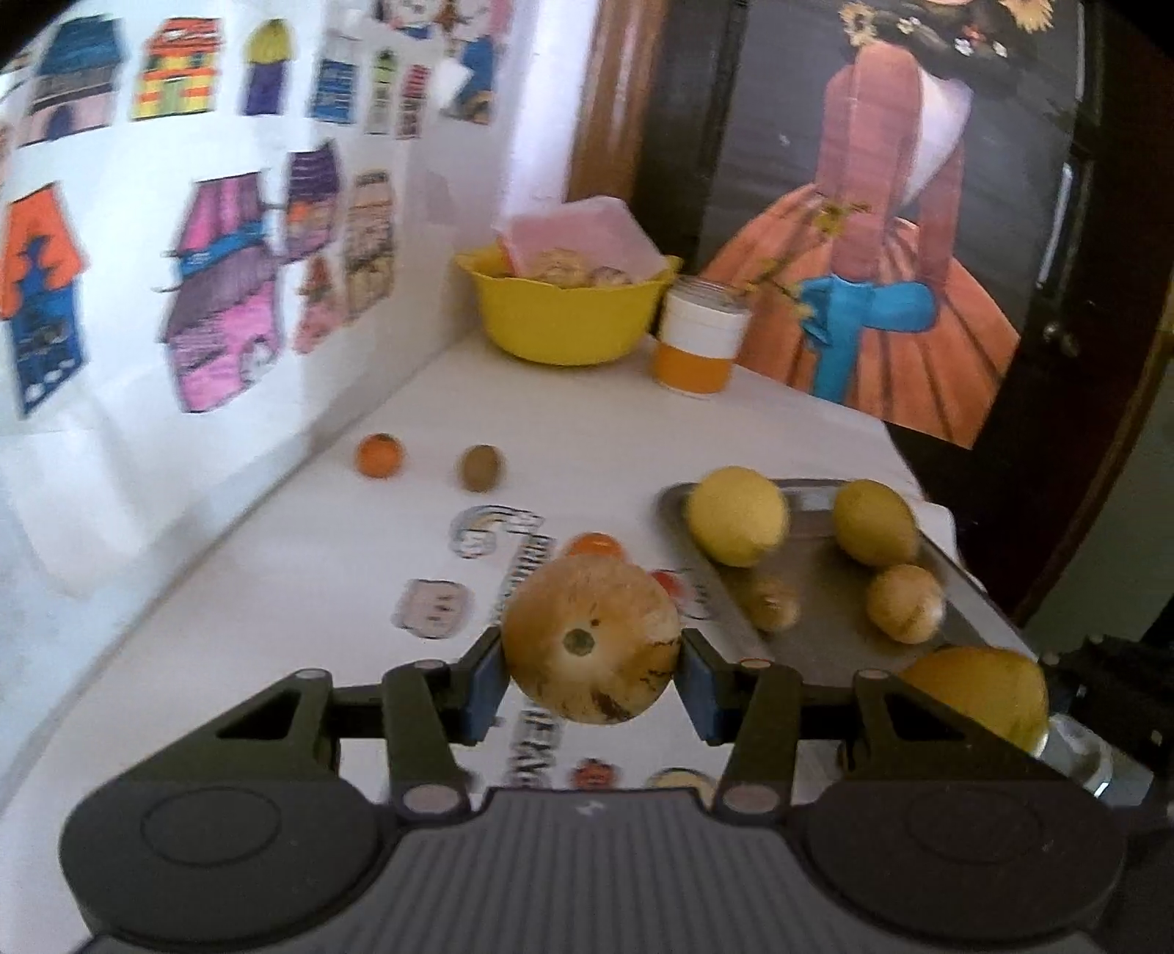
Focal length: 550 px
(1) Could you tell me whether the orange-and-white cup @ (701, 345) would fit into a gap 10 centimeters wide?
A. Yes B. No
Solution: A.
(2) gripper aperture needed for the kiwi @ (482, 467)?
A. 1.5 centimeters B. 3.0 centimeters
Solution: B.
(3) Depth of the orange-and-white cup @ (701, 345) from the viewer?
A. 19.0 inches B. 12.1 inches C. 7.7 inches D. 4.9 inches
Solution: A.
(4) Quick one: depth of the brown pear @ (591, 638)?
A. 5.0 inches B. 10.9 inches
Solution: A.
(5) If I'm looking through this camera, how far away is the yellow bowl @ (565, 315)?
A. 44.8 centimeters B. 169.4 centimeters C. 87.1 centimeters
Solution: A.
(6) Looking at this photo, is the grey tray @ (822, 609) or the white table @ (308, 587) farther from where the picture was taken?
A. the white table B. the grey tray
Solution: B.
